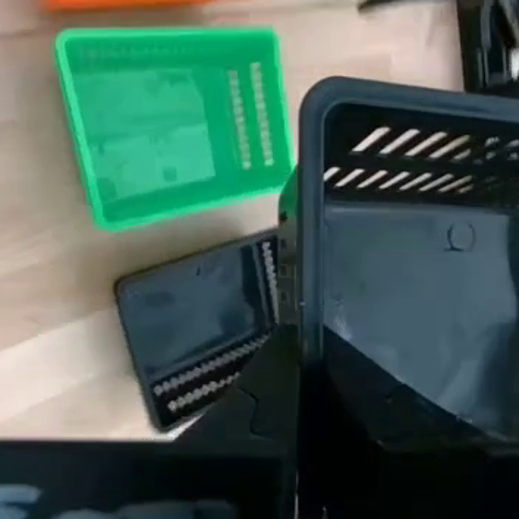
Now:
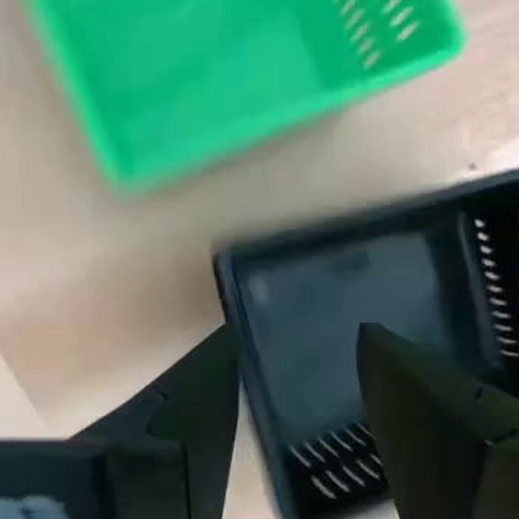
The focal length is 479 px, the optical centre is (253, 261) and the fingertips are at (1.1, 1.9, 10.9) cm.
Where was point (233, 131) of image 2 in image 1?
[169, 213]
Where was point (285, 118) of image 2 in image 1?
[197, 208]
